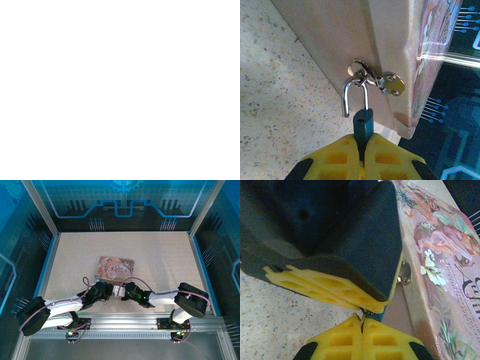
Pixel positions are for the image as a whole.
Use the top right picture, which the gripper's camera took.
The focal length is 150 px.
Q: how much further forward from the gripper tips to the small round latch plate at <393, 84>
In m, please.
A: 0.008 meters
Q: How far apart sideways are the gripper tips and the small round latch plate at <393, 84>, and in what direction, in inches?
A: Right 0.7 inches
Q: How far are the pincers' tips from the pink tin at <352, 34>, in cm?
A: 6.5 centimeters
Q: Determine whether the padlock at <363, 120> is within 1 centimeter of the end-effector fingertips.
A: No
